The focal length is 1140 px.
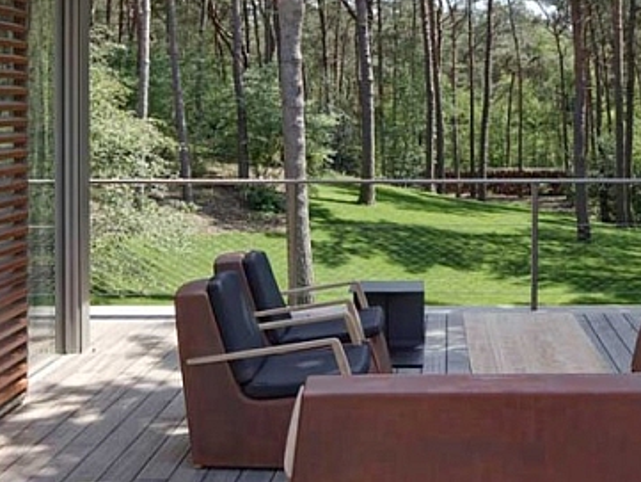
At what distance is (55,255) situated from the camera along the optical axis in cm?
630

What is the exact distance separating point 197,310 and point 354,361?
25.7 inches

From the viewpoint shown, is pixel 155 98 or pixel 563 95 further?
pixel 563 95

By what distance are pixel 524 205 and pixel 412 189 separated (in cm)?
363

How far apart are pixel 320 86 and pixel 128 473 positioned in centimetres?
2449

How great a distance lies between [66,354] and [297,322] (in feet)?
7.15

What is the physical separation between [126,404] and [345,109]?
25.2 meters

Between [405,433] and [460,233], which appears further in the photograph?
[460,233]

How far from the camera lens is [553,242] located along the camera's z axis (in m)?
18.8

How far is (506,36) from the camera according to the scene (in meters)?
33.2

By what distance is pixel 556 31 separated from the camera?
88.2ft

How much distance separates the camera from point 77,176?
249 inches

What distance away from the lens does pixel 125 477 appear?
4384mm

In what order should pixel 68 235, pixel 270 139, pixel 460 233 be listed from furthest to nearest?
pixel 270 139 > pixel 460 233 > pixel 68 235

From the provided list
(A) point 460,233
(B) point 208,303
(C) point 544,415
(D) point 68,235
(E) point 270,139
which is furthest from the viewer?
(E) point 270,139

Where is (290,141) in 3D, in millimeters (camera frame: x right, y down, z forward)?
(-343, -1165, 13408)

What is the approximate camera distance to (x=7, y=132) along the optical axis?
550 centimetres

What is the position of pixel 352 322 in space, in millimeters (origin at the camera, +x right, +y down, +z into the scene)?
(137, 335, 4766)

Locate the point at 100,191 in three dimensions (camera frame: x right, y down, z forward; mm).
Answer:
(-2357, -554, 12751)

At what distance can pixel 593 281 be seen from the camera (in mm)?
16507

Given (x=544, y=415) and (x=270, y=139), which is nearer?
(x=544, y=415)

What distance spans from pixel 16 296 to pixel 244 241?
12.5 m

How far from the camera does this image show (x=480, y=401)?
2.96 metres
